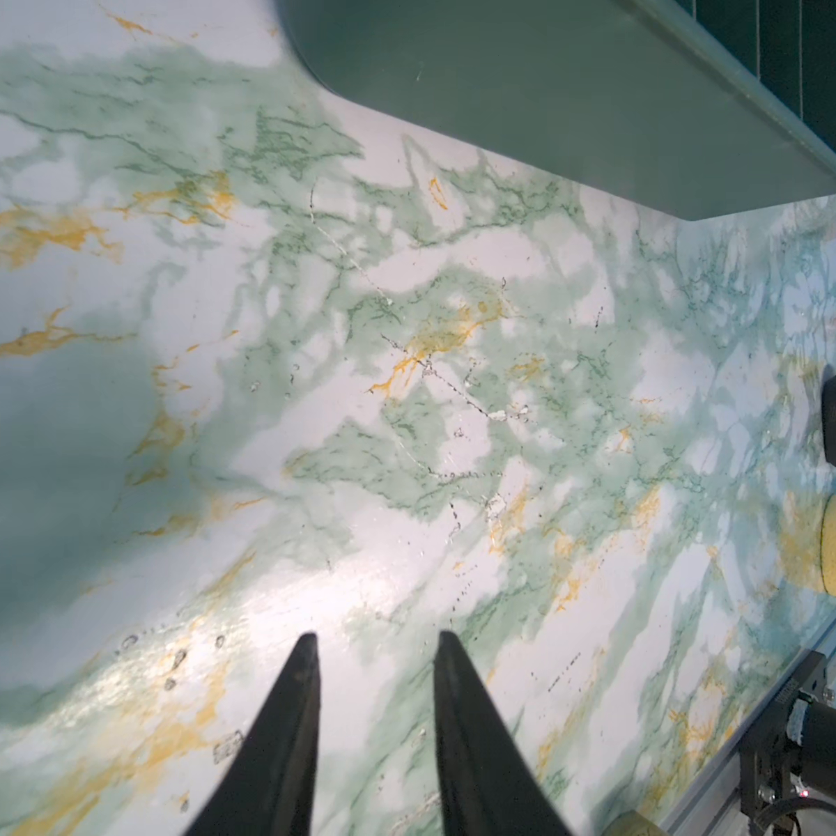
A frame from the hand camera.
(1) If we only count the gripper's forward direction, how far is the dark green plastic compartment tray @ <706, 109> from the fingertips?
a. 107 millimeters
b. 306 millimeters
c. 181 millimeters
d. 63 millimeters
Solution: a. 107 millimeters
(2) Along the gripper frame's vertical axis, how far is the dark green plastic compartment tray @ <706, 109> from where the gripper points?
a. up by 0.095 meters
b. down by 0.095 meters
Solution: a. up by 0.095 meters
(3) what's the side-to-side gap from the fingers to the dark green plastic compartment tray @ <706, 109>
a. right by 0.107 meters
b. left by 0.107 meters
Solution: a. right by 0.107 meters
